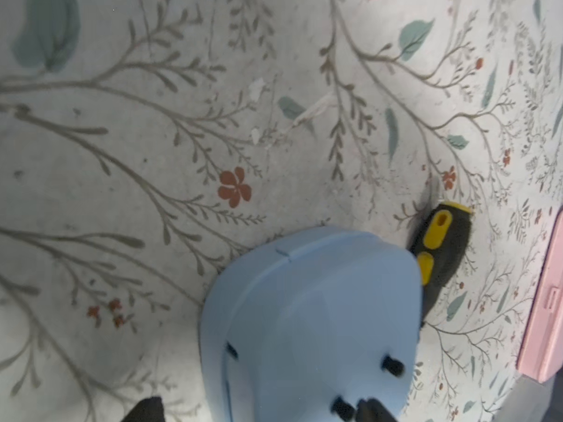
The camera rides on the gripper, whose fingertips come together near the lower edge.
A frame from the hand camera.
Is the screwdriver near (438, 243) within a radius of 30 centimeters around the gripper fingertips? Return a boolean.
true
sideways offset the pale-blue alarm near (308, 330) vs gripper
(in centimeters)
right: 1.4
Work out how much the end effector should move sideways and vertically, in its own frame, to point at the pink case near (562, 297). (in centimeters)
right: 34.3, down: 13.3
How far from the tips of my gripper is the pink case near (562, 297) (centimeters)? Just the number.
43.7
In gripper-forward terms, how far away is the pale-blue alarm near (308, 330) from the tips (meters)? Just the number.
0.015
